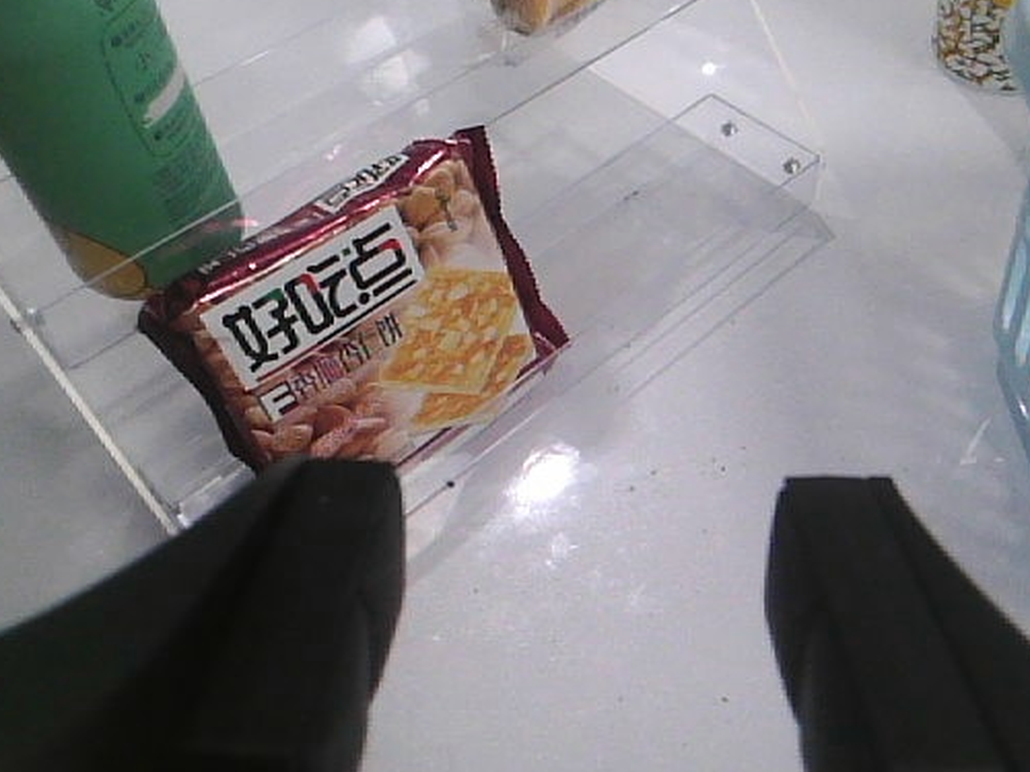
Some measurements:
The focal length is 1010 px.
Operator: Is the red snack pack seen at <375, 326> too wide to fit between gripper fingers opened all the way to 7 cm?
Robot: Yes.
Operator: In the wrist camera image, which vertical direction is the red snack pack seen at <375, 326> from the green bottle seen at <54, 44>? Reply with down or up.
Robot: down
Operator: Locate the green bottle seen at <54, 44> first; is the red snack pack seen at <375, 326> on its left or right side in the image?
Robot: right
